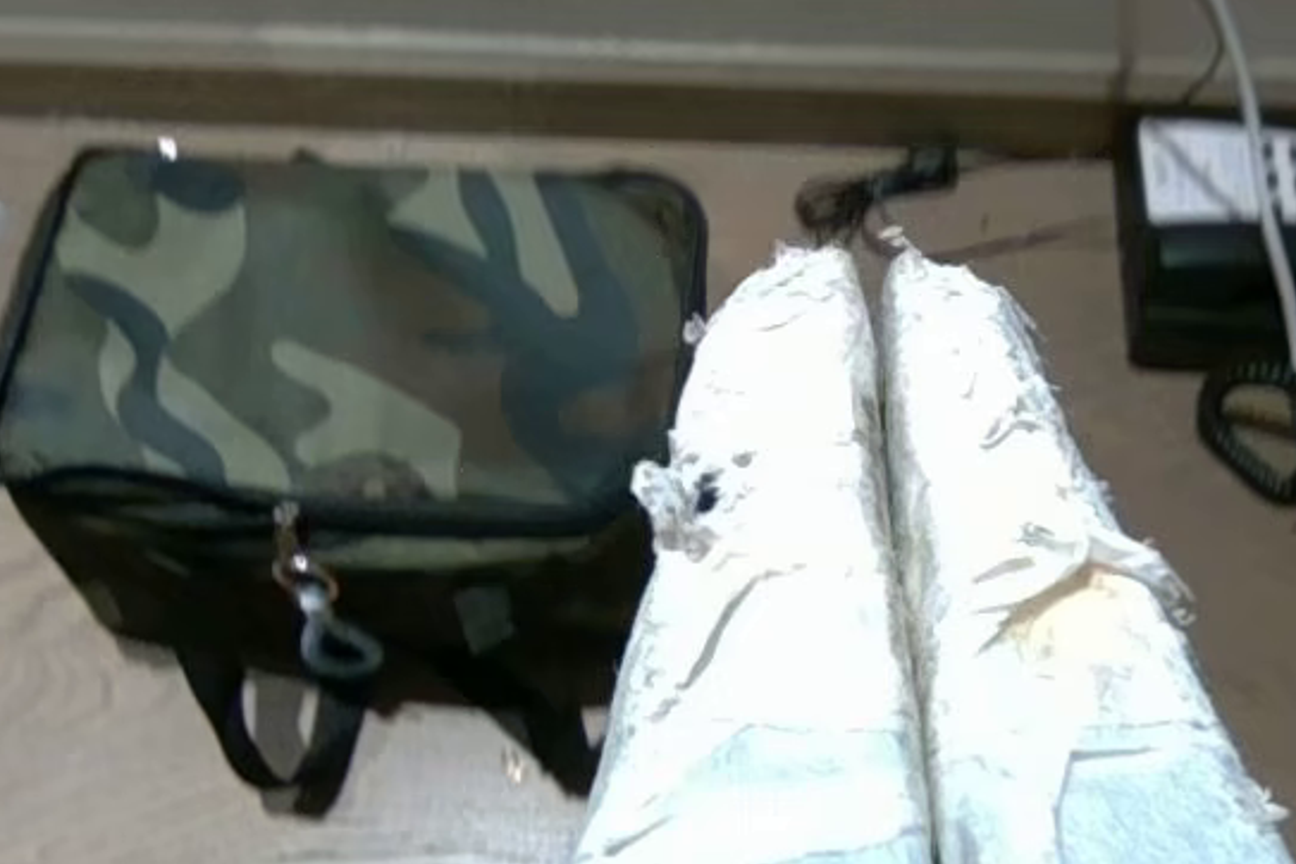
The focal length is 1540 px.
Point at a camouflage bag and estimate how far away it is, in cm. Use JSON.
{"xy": [332, 363], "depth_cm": 68.9}
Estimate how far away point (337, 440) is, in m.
0.67
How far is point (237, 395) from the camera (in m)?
0.68
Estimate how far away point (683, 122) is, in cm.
96.5
